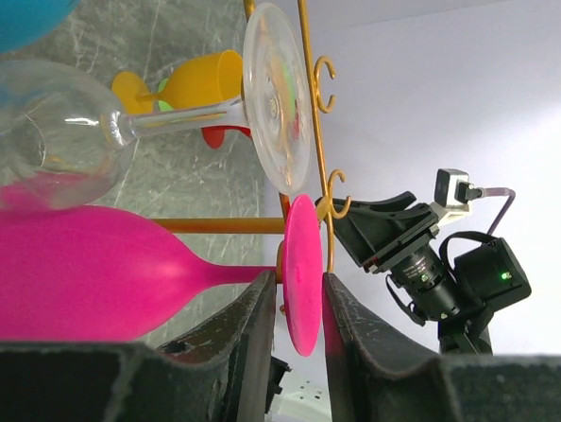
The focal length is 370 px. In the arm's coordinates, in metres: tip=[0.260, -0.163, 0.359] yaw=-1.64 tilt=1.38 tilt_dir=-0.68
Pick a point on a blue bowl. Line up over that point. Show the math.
Blue bowl: pixel (25, 19)
Spot straight below the gripper: (275, 275)
Error right in the image ≈ -0.054 m
Error up in the image ≈ 0.095 m
Image right, in the arm's axes = (cos(yaw), sin(yaw)) = (cos(-1.64), sin(-1.64)) = (-0.069, -0.998)
Image up, in the arm's axes = (-sin(yaw), cos(yaw)) = (0.998, -0.069)
Move = error right · image right + error up · image up = -0.054 · (-0.069, -0.998) + 0.095 · (0.998, -0.069) = (0.099, 0.047) m
New position = tip + move = (0.260, -0.163) + (0.099, 0.047) = (0.359, -0.116) m
Distance to move = √(0.099² + 0.047²) = 0.110 m
Lined up before the move (within 0.02 m)? 0.110 ≥ 0.02, so no
